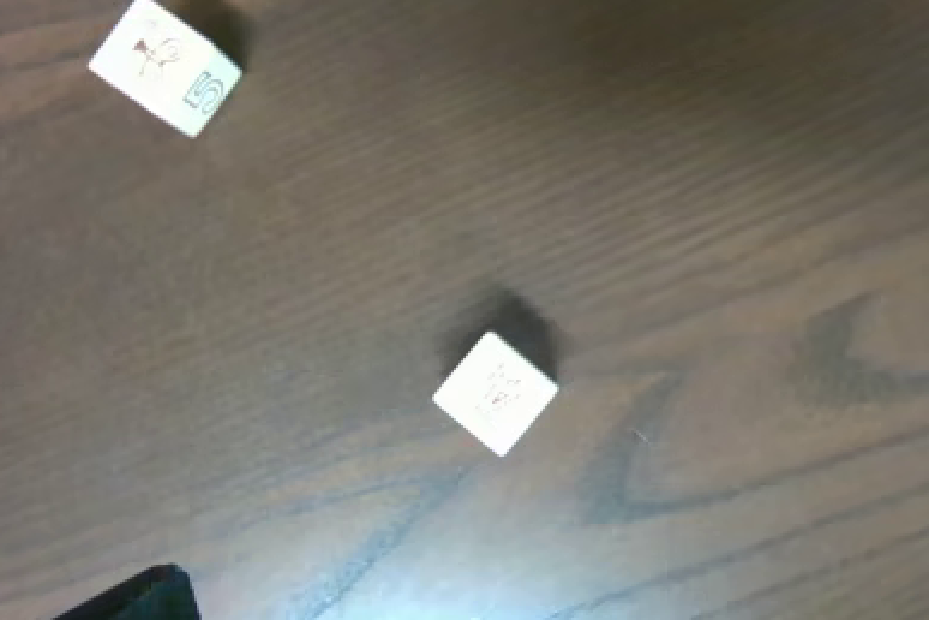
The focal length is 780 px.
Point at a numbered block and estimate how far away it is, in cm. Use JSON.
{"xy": [159, 63], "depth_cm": 25.5}
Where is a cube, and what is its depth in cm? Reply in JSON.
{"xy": [495, 392], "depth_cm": 25.6}
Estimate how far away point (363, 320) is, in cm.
28.6
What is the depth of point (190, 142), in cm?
28.5
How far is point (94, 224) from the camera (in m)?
0.283
